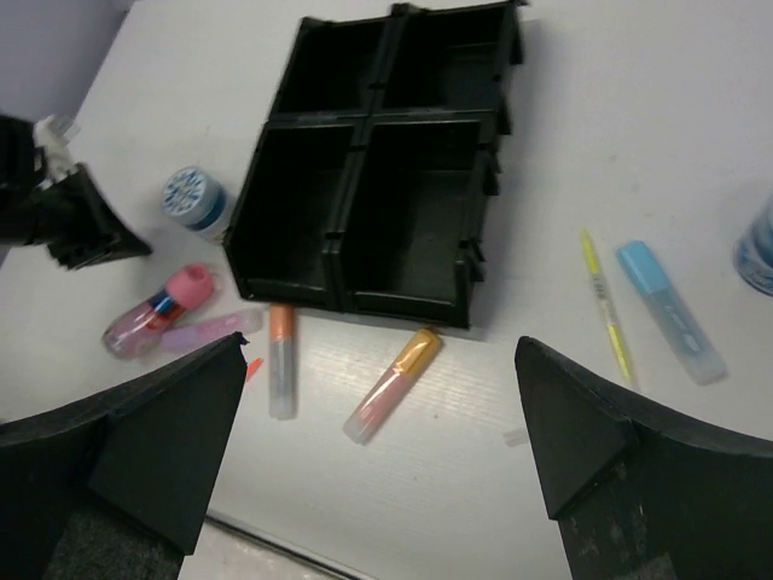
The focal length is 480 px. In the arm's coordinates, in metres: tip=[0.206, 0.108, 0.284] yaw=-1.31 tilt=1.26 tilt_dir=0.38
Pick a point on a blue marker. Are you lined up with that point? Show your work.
Blue marker: pixel (680, 329)
Going straight down, the gripper lands at: (509, 423)
Error right in the image ~ 0.135 m
Error up in the image ~ 0.063 m
Image right, in the arm's axes = (cos(yaw), sin(yaw)) = (cos(-1.31), sin(-1.31)) = (0.258, -0.966)
Image up, in the arm's axes = (-sin(yaw), cos(yaw)) = (0.966, 0.258)
Move = error right * image right + error up * image up = 0.135 * (0.258, -0.966) + 0.063 * (0.966, 0.258) = (0.096, -0.114) m
New position = tip + move = (0.206, 0.108) + (0.096, -0.114) = (0.302, -0.006) m
Distance to move = sqrt(0.096**2 + (-0.114)**2) = 0.149 m
Lined up (within 0.02 m)? 0.149 >= 0.02, so no
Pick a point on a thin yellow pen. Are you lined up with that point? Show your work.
Thin yellow pen: pixel (592, 260)
Going straight down, the gripper lands at: (509, 423)
Error right in the image ~ 0.081 m
Error up in the image ~ 0.132 m
Image right, in the arm's axes = (cos(yaw), sin(yaw)) = (cos(-1.31), sin(-1.31)) = (0.258, -0.966)
Image up, in the arm's axes = (-sin(yaw), cos(yaw)) = (0.966, 0.258)
Move = error right * image right + error up * image up = 0.081 * (0.258, -0.966) + 0.132 * (0.966, 0.258) = (0.148, -0.044) m
New position = tip + move = (0.206, 0.108) + (0.148, -0.044) = (0.354, 0.064) m
Distance to move = sqrt(0.148**2 + (-0.044)**2) = 0.154 m
Lined up (within 0.02 m)? 0.154 >= 0.02, so no
